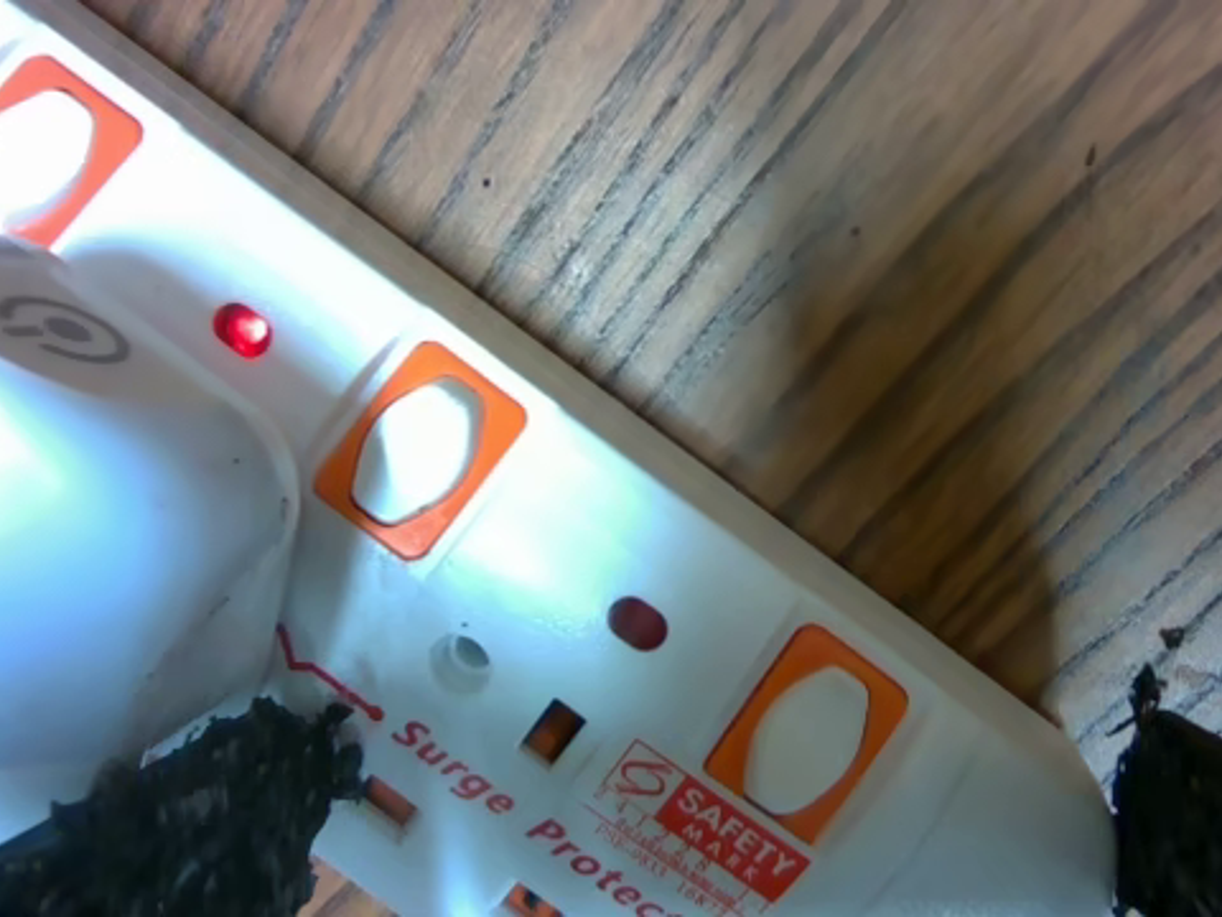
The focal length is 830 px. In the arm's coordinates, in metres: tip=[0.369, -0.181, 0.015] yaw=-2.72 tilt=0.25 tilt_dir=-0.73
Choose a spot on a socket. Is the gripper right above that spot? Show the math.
Socket: pixel (681, 635)
Going straight down, the gripper lands at: (724, 758)
Error right in the image ≈ -0.006 m
Error up in the image ≈ 0.015 m
Image right, in the arm's axes = (cos(yaw), sin(yaw)) = (cos(-2.72), sin(-2.72)) = (-0.912, -0.409)
Image up, in the arm's axes = (-sin(yaw), cos(yaw)) = (0.409, -0.912)
Move = error right * image right + error up * image up = -0.006 * (-0.912, -0.409) + 0.015 * (0.409, -0.912) = (0.012, -0.011) m
New position = tip + move = (0.369, -0.181) + (0.012, -0.011) = (0.381, -0.192) m
Length of the move = sqrt(0.012^2 + (-0.011)^2) = 0.016 m
Lined up (within 0.02 m)? 0.016 < 0.02, so yes
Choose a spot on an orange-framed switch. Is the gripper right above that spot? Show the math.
Orange-framed switch: pixel (795, 739)
Going straight down, the gripper lands at: (724, 758)
Error right in the image ≈ 0.008 m
Error up in the image ≈ 0.003 m
Image right, in the arm's axes = (cos(yaw), sin(yaw)) = (cos(-2.72), sin(-2.72)) = (-0.912, -0.409)
Image up, in the arm's axes = (-sin(yaw), cos(yaw)) = (0.409, -0.912)
Move = error right * image right + error up * image up = 0.008 * (-0.912, -0.409) + 0.003 * (0.409, -0.912) = (-0.006, -0.006) m
New position = tip + move = (0.369, -0.181) + (-0.006, -0.006) = (0.363, -0.187) m
Length of the move = sqrt((-0.006)^2 + (-0.006)^2) = 0.008 m
Lined up (within 0.02 m)? 0.008 < 0.02, so yes
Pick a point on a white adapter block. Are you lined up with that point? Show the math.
White adapter block: pixel (72, 510)
Going straight down, the gripper lands at: (724, 758)
Error right in the image ≈ -0.049 m
Error up in the image ≈ 0.035 m
Image right, in the arm's axes = (cos(yaw), sin(yaw)) = (cos(-2.72), sin(-2.72)) = (-0.912, -0.409)
Image up, in the arm's axes = (-sin(yaw), cos(yaw)) = (0.409, -0.912)
Move = error right * image right + error up * image up = -0.049 * (-0.912, -0.409) + 0.035 * (0.409, -0.912) = (0.059, -0.012) m
New position = tip + move = (0.369, -0.181) + (0.059, -0.012) = (0.428, -0.193) m
Length of the move = sqrt(0.059^2 + (-0.012)^2) = 0.060 m
Lined up (within 0.02 m)? 0.060 >= 0.02, so no
